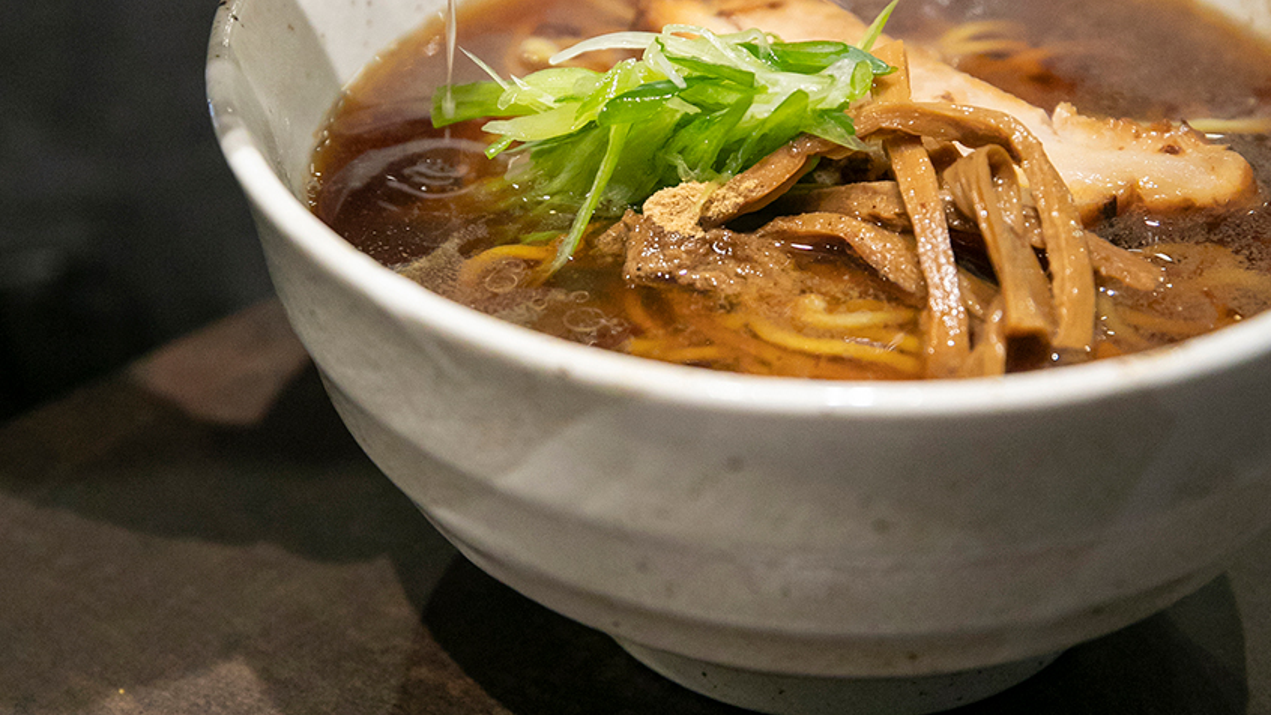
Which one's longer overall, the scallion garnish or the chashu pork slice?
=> chashu pork slice
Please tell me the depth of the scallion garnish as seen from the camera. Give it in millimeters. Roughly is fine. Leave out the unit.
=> 339
